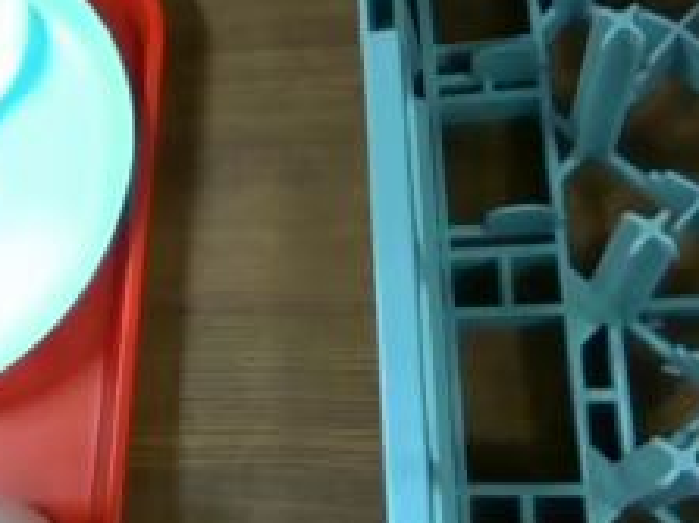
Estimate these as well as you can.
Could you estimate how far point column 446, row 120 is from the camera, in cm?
34.2 centimetres
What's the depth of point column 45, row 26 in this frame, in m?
0.376 metres
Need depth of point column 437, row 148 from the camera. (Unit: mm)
331 millimetres
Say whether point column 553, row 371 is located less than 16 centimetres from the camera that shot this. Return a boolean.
false
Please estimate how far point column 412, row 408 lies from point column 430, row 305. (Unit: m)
0.033 metres
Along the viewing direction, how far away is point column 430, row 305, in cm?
25.3 centimetres
